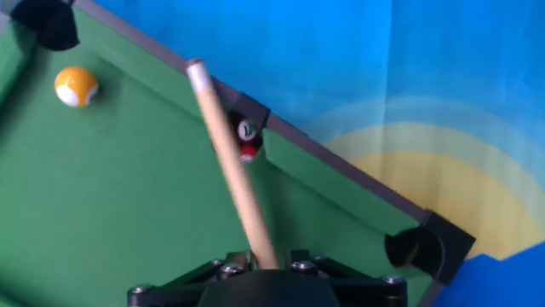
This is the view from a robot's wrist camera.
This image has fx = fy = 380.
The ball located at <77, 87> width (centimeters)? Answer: 2.5cm
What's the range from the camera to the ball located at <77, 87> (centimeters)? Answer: 24.7cm
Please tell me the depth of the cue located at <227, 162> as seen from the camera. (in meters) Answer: 0.223m
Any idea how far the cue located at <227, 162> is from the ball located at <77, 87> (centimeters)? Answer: 11.2cm
